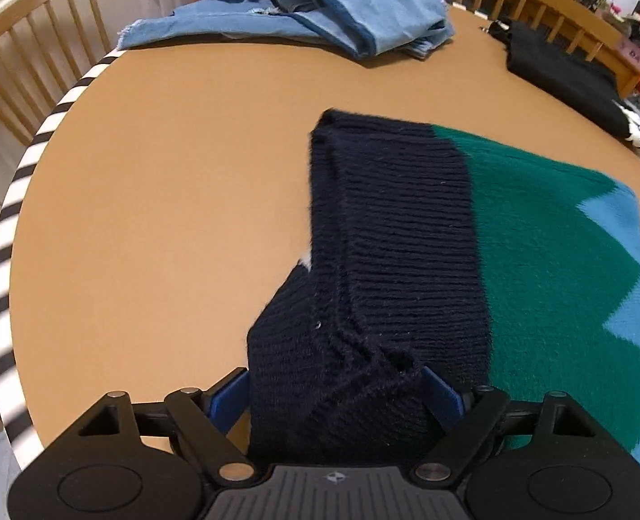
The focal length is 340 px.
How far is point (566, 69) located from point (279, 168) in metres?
0.477

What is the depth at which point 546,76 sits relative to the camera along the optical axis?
1.107ft

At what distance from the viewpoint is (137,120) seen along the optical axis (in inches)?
9.78

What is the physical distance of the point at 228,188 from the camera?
0.219 metres

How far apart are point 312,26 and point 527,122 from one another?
0.807 feet

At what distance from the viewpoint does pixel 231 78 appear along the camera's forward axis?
0.909ft

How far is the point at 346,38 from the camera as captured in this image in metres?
0.290

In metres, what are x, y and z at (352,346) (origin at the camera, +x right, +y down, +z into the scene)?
(0.013, 0.034, 0.130)

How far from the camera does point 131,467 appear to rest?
0.173 feet

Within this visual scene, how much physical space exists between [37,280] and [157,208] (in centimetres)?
10.5

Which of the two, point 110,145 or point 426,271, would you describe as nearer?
point 426,271

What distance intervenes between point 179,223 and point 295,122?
0.119 metres

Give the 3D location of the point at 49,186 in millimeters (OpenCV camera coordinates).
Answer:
(-224, -69, 213)

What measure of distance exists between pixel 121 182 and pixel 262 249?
125 mm

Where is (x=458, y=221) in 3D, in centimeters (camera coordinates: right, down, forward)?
(7.1, -2.1, 16.6)

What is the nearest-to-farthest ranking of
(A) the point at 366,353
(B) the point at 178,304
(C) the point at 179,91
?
(A) the point at 366,353, (B) the point at 178,304, (C) the point at 179,91

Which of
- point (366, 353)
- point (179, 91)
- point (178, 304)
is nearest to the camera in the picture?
point (366, 353)

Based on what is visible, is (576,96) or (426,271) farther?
(576,96)

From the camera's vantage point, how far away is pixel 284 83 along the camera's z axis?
0.905 feet

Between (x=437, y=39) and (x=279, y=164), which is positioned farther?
(x=437, y=39)

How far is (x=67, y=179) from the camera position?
0.217 meters

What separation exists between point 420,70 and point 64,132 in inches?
14.19

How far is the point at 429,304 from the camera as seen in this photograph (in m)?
0.142
